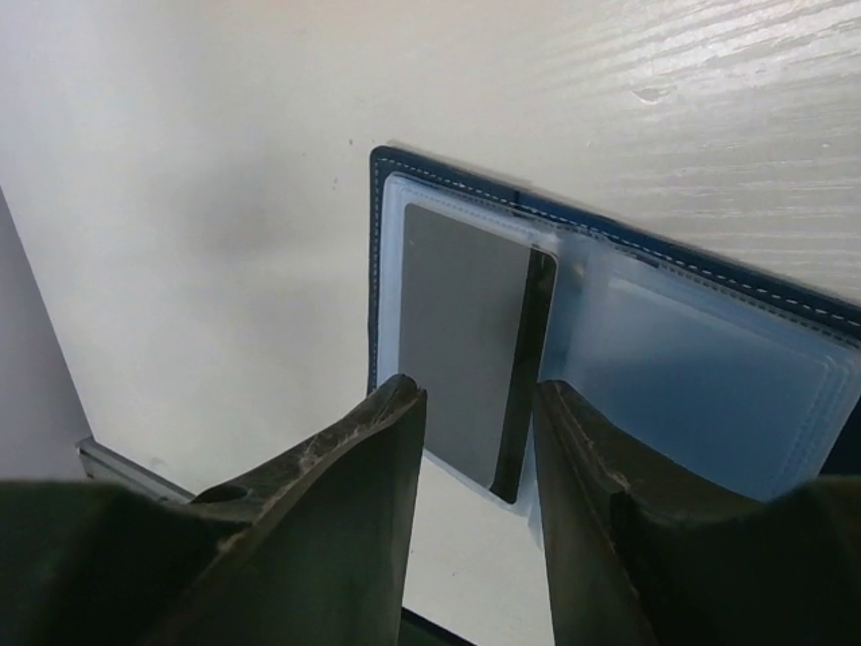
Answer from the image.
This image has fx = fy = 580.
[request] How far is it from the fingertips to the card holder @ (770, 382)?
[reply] 6.9 cm
